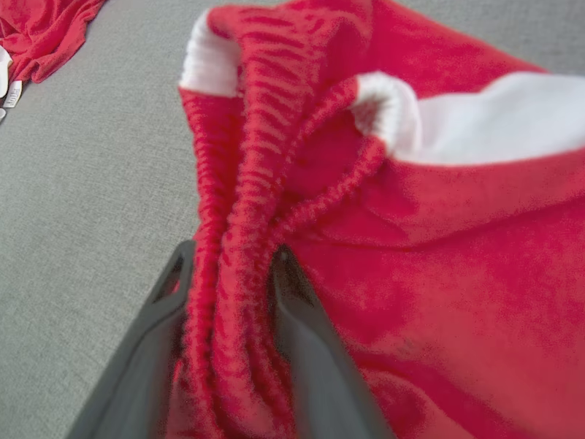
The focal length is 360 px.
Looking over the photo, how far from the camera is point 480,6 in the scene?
7.56 inches

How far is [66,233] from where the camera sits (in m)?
0.222

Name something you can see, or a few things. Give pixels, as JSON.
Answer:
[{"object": "ribbed waistband", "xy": [238, 193]}]

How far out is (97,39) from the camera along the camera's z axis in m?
0.339

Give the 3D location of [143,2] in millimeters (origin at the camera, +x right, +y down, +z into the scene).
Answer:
(-151, -222, 348)

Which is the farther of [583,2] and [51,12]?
[51,12]

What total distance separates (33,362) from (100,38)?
1.021 feet

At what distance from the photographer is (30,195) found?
0.850ft

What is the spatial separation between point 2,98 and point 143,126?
0.255 m

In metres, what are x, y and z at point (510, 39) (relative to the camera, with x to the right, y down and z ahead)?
(0.097, -0.081, 0.176)

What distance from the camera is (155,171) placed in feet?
0.705

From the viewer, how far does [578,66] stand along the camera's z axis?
16.0cm

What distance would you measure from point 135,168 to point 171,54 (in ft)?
0.342

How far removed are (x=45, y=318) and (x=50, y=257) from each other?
0.043 meters

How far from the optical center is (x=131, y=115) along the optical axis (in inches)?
9.83

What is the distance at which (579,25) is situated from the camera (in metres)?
0.169

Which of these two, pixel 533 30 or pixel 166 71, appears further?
pixel 166 71

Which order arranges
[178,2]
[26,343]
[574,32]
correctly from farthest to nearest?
[178,2]
[26,343]
[574,32]
